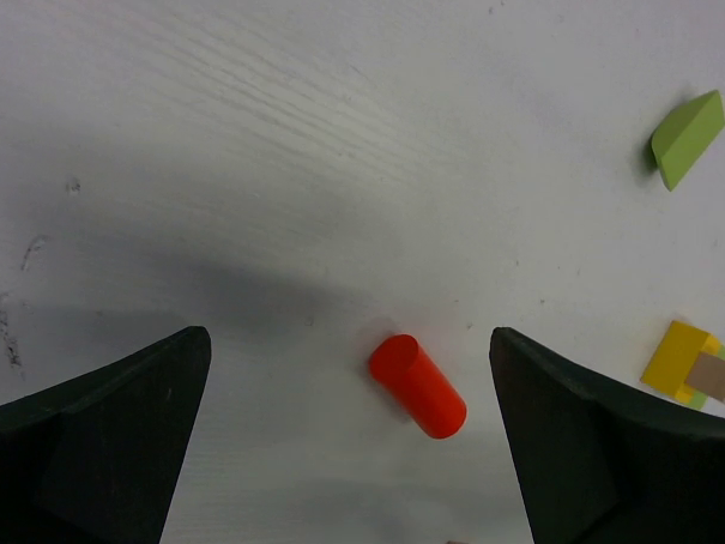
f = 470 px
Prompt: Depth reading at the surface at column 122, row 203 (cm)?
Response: 14 cm

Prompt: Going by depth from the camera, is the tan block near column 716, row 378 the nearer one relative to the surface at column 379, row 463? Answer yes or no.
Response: no

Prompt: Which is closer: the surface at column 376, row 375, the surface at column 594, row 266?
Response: the surface at column 376, row 375

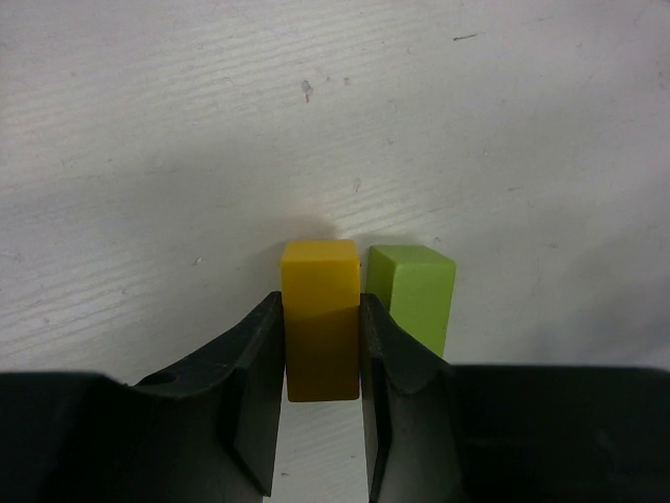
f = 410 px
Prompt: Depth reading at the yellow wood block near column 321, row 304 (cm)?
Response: 13 cm

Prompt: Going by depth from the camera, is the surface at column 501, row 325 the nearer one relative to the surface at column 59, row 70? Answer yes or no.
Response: no

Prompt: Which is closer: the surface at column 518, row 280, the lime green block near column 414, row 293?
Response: the lime green block near column 414, row 293

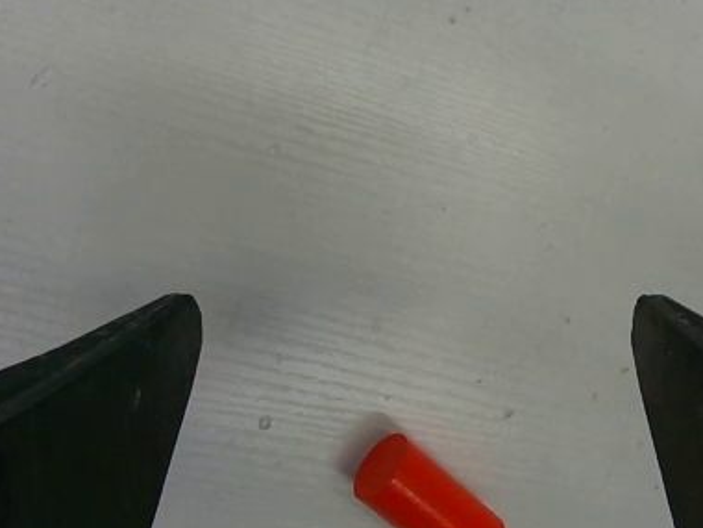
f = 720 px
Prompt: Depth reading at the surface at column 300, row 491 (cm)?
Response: 24 cm

